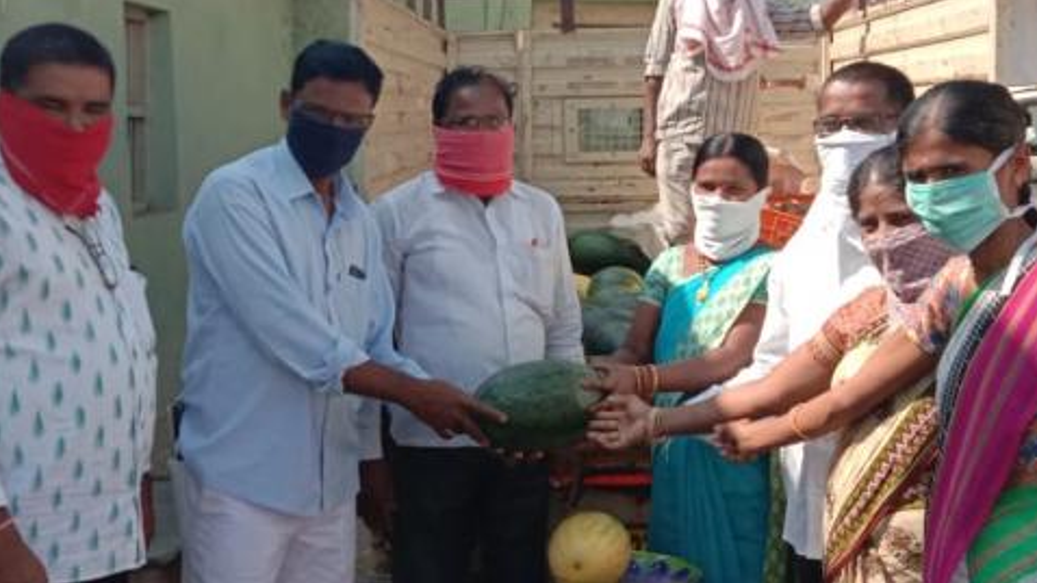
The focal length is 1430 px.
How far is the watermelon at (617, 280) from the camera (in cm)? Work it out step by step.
Edge pixels: (587, 285), (642, 278)
Physical size ≈ 20.3 cm
Size in the image = √((642 − 587)² + (285 − 278)²) = 55 px
Depth = focal length × physical size ÷ size in the image = 1430 × 20.3 ÷ 55 = 527.8 cm
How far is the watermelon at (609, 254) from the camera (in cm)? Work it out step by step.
Edge pixels: (570, 261), (650, 258)
Physical size ≈ 32.8 cm
Size in the image = √((650 − 570)² + (261 − 258)²) = 80 px
Depth = focal length × physical size ÷ size in the image = 1430 × 32.8 ÷ 80 = 586.3 cm
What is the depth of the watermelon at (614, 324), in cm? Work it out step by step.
Edge pixels: (611, 296), (611, 355)
Physical size ≈ 19.3 cm
Size in the image = 355 − 296 = 59 px
Depth = focal length × physical size ÷ size in the image = 1430 × 19.3 ÷ 59 = 467.8 cm
